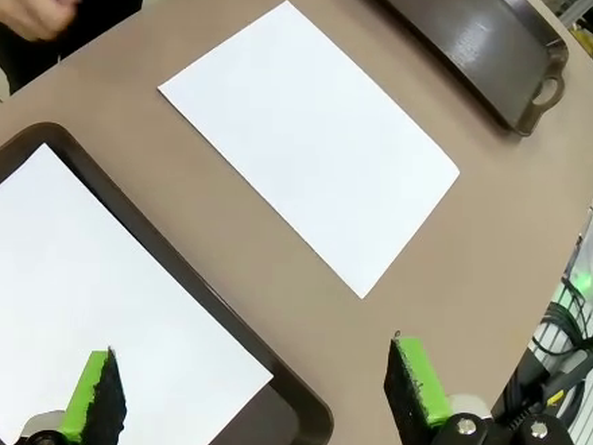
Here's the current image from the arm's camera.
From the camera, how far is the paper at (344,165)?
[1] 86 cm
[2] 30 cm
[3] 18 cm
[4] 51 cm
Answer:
[4]
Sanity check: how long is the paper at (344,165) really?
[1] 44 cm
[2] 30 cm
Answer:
[2]
